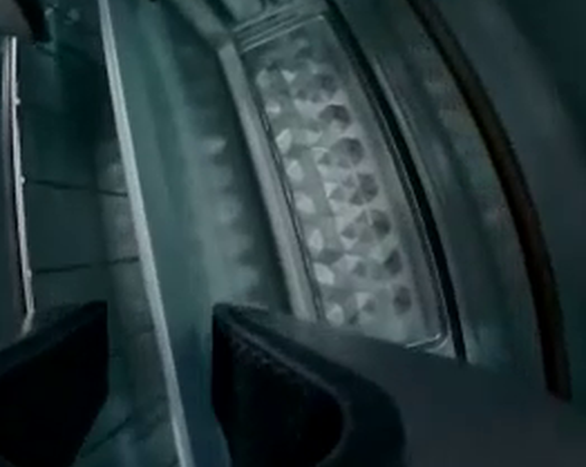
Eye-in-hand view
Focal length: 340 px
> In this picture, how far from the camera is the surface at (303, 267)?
Depth: 280 mm.
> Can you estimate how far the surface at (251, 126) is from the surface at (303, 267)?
Approximately 122 mm.
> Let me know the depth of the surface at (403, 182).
Roughly 262 mm.
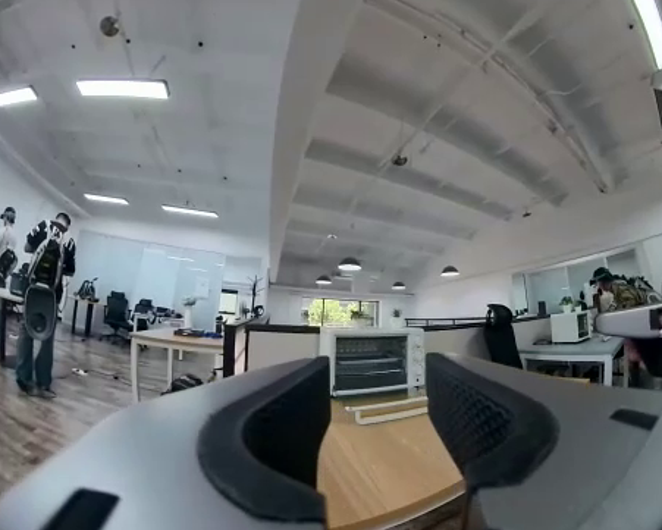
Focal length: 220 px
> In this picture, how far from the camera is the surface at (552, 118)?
Depth: 1467 mm.
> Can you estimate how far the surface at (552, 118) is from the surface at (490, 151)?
Approximately 1193 mm.
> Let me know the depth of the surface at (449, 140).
Roughly 2527 mm.
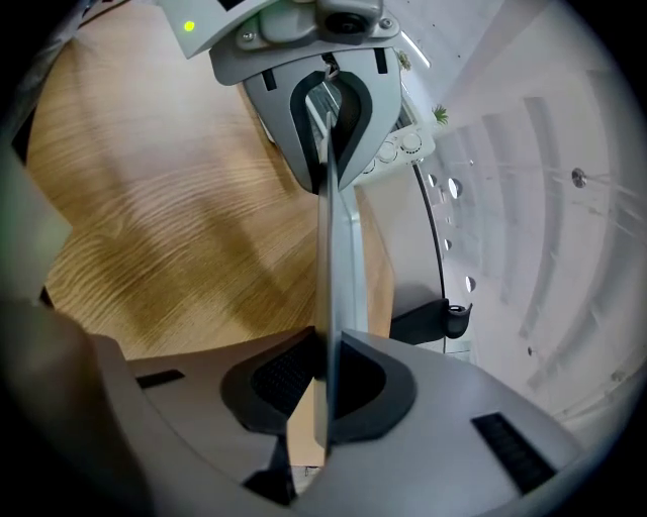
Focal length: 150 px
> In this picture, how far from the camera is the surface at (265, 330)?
Depth: 142 mm.
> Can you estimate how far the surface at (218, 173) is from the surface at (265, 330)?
Approximately 175 mm.
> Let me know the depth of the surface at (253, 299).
Roughly 141 mm.
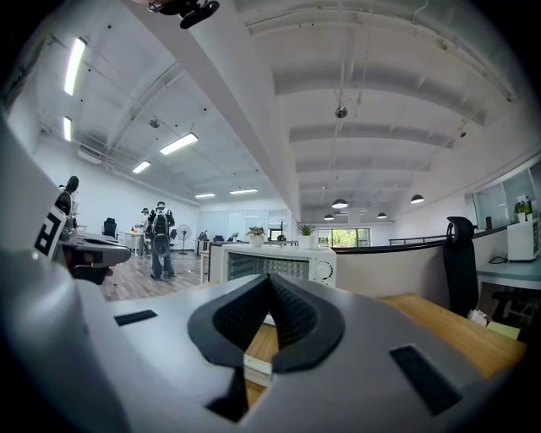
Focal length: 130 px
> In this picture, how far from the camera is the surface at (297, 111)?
Depth: 2226 mm.
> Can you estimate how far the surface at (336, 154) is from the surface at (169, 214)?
Approximately 4485 mm.
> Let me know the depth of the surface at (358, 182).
Roughly 4297 mm.
